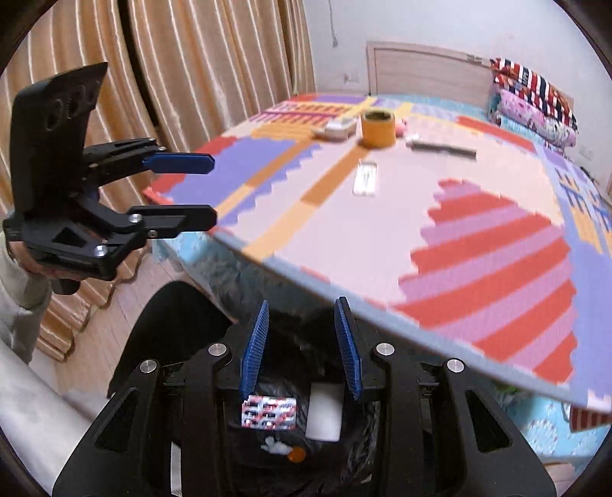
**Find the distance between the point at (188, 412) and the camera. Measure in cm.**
4.6 cm

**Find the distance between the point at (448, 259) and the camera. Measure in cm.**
15.9 cm

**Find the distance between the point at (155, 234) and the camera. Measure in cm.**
10.8 cm

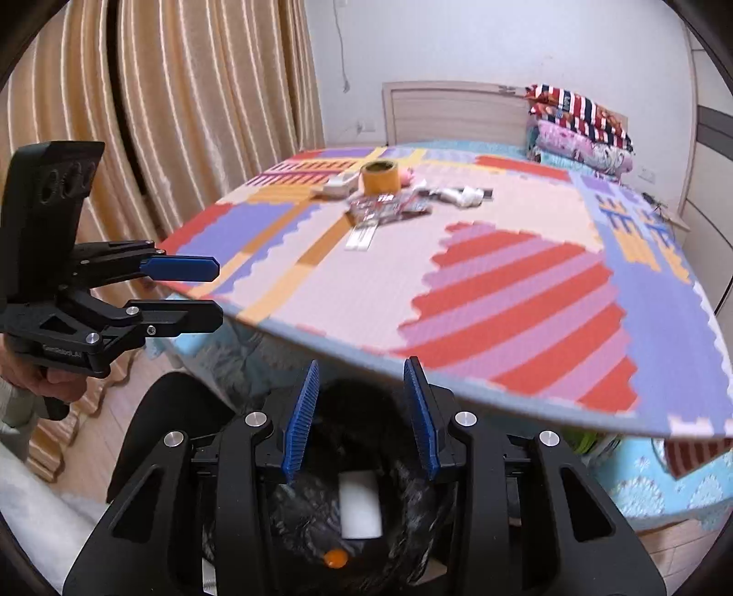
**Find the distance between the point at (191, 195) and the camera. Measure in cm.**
121.1 cm

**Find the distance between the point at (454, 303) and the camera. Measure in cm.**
19.8 cm

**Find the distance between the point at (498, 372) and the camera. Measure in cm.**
15.1 cm

